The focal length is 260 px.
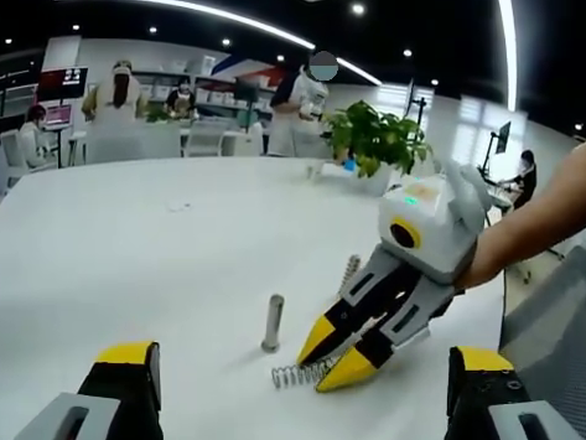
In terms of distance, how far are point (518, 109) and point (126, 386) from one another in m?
5.47

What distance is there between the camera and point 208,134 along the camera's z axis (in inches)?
109.64

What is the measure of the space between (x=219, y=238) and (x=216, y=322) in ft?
0.64

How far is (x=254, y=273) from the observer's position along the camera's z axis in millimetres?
335

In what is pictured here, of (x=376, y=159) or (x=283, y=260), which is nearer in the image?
(x=283, y=260)

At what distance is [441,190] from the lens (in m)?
0.16

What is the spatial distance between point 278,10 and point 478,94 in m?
3.86

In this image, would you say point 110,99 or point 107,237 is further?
point 110,99

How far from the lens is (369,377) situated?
0.20 m

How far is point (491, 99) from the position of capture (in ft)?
11.24

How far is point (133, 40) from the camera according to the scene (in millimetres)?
3306

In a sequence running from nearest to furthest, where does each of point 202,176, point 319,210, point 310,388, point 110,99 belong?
point 310,388 → point 319,210 → point 202,176 → point 110,99

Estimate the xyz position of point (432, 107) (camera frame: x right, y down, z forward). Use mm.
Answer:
(2714, -2256, 4296)

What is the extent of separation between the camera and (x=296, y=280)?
0.33 metres

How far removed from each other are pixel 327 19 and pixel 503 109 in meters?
3.48

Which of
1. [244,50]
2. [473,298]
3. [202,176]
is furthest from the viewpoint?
[244,50]

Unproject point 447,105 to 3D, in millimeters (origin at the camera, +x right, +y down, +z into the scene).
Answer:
(2936, -2235, 4069)

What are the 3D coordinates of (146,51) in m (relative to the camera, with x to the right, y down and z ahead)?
(-2.767, -3.111, 3.561)

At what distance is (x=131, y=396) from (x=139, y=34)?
5.54 metres

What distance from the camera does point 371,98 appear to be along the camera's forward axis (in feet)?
16.44

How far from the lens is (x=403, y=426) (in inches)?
5.66

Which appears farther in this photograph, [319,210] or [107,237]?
[319,210]

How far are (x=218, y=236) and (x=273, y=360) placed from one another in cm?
25.5
